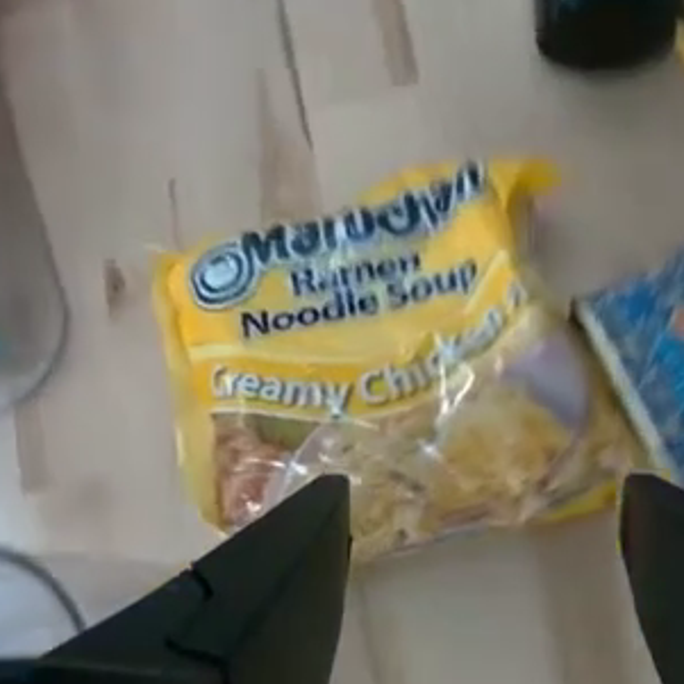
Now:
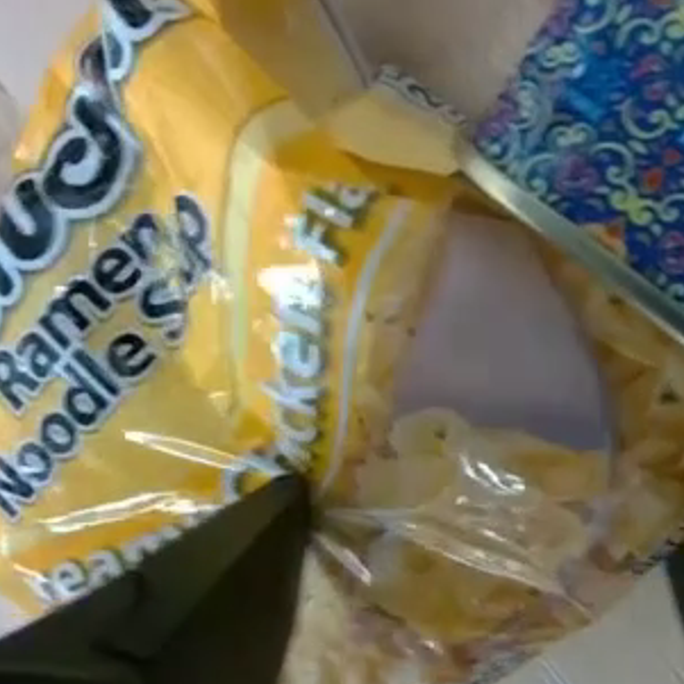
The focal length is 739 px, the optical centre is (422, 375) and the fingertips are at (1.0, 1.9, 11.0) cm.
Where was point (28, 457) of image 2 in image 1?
[282, 317]
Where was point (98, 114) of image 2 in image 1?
[417, 204]
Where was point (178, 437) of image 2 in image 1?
[357, 349]
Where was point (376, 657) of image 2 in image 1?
[396, 500]
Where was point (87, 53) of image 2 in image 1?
[436, 181]
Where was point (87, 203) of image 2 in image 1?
[390, 235]
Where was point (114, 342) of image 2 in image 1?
[367, 296]
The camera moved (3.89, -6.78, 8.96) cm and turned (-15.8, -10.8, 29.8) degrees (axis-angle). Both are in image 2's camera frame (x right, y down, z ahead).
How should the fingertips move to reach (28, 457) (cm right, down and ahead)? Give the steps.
Match in image 1: (282, 317)
Lens distortion: small
Corrected for the turn = (282, 317) rotated by (15.8, 10.8, -29.8) degrees = (351, 160)
Shift in x = 351 - 28 = 323 px
Pixels from centre = 351 - 422 = -71 px
Depth = (focal length * move right - pixels from centre * move ahead) / shift = (739 * 3.89 - (-71) * 8.96) / 323 = (2874.71 - (-636.16)) / 323 = 3510.87 / 323 = 10.9 cm
Right of the camera = (x - centre x) * depth / focal length = (28 - 422) * 10.9 / 739 = -5.8 cm
Down from the camera = (y - centre y) * depth / focal length = (457 - 375) * 10.9 / 739 = 1.2 cm
Offset = (right, down, depth) - fingertips = (-5.8, 1.2, 10.9) - (1.0, 1.9, 11.0) = (-6.8, -0.7, -0.1) cm
Between the fingers? no
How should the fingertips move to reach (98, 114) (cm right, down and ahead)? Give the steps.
Match in image 1: (417, 204)
Lens distortion: small
Corrected for the turn = (417, 204) rotated by (15.8, 10.8, -29.8) degrees = (408, -32)
Shift in x = 408 - 98 = 310 px
Pixels from centre = 408 - 422 = -14 px
Depth = (focal length * move right - pixels from centre * move ahead) / shift = (739 * 3.89 - (-14) * 8.96) / 310 = (2874.71 - (-125.44)) / 310 = 3000.15 / 310 = 9.7 cm
Right of the camera = (x - centre x) * depth / focal length = (98 - 422) * 9.7 / 739 = -4.3 cm
Down from the camera = (y - centre y) * depth / focal length = (114 - 375) * 9.7 / 739 = -3.4 cm
Offset = (right, down, depth) - fingertips = (-4.3, -3.4, 9.7) - (1.0, 1.9, 11.0) = (-5.3, -5.3, -1.3) cm
Between the fingers? no
